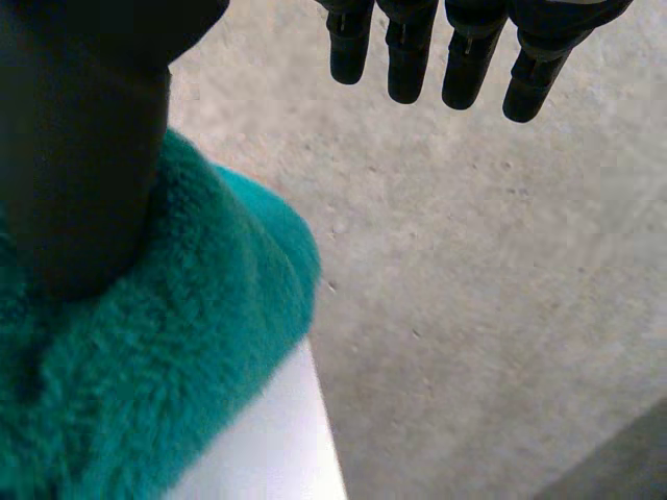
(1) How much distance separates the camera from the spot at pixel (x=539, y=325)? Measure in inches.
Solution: 27.1 inches.
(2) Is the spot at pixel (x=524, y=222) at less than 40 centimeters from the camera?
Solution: Nope.
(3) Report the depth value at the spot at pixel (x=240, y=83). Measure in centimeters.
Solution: 45.9 centimeters.
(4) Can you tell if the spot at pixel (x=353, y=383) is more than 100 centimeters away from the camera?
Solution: Nope.
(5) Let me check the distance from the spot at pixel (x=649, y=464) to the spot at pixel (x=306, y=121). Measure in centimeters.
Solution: 107.6 centimeters.
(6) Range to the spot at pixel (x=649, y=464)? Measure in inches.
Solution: 36.2 inches.
